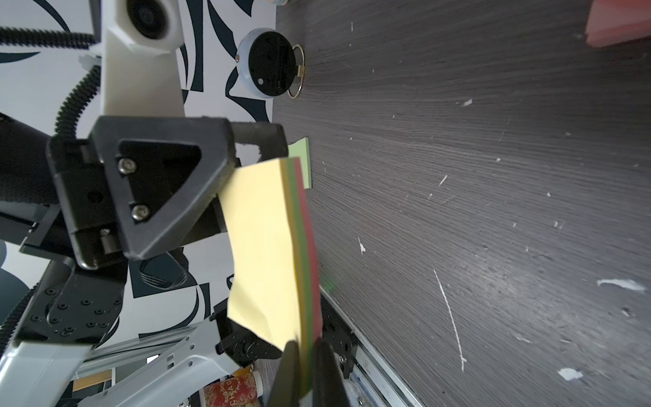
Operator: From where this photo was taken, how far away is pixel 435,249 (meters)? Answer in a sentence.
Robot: Pixel 435,249 appears at a camera distance of 0.234 meters.
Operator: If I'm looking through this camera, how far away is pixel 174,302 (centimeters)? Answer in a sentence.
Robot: Pixel 174,302 appears at a camera distance of 61.1 centimeters.
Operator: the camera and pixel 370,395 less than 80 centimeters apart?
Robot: yes
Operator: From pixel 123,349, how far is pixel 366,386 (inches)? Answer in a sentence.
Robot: The distance of pixel 123,349 from pixel 366,386 is about 22.9 inches.
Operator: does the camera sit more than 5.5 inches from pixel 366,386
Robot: yes
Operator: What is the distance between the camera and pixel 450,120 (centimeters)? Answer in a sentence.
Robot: Pixel 450,120 sits 21.4 centimeters from the camera.
